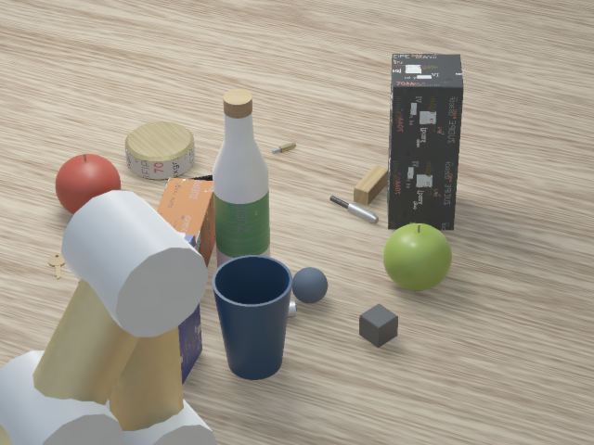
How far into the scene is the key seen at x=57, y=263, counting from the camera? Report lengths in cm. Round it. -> 169
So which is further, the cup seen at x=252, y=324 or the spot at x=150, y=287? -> cup seen at x=252, y=324
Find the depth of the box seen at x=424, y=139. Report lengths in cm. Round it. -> 166
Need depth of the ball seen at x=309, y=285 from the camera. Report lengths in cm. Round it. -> 161
